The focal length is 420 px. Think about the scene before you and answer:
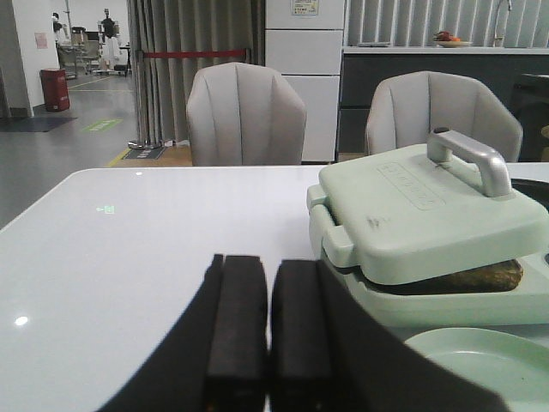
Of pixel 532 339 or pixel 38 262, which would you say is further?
pixel 38 262

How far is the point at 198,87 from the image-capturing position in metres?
1.623

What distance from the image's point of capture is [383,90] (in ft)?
4.462

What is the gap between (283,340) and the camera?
0.277ft

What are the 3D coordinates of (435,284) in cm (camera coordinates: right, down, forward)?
(14.1, 8.6, 37.3)

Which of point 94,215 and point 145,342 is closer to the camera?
point 145,342

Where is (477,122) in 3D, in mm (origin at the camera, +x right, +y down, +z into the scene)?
(638, -204, 1338)

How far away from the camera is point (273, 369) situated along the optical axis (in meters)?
0.082

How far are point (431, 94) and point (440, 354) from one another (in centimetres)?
118.5

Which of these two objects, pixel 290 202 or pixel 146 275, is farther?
pixel 290 202

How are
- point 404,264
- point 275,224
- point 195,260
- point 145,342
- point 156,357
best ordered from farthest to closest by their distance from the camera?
point 275,224
point 195,260
point 145,342
point 404,264
point 156,357

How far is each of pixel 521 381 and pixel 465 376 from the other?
0.044 metres

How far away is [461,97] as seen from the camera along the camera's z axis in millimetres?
1363

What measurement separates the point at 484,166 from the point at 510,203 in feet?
0.133

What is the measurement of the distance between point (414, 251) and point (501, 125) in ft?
3.708

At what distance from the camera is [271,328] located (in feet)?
0.313

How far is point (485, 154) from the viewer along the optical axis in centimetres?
39.6

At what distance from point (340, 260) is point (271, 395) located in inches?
12.22

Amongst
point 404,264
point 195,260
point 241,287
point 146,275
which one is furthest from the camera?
point 195,260

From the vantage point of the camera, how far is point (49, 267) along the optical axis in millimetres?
514

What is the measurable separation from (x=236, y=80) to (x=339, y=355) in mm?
1721

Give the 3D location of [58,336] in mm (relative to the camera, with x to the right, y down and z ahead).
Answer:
(-202, 139, 397)

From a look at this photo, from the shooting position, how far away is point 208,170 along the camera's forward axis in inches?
34.84
